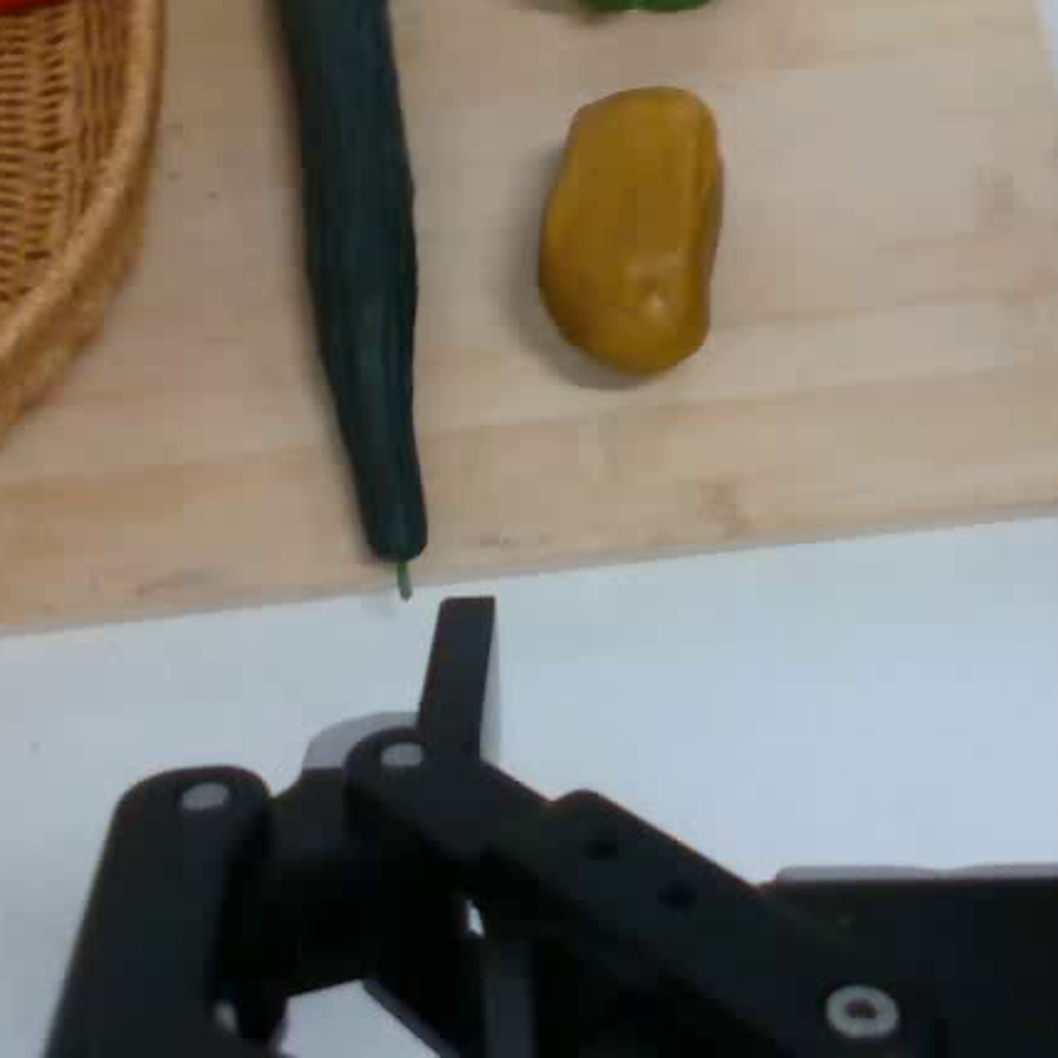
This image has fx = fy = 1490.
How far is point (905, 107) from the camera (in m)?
0.510
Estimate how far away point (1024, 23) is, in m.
0.521
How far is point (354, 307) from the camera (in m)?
0.460
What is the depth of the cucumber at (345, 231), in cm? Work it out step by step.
Actual size ≈ 3.6 cm
Edge pixels: (302, 237), (415, 223)
Size in the image = √((415 - 302)² + (237 - 223)²) = 114 px
Distance = focal length · actual size / size in the image = 1490 · 3.6 / 114 = 47.1 cm
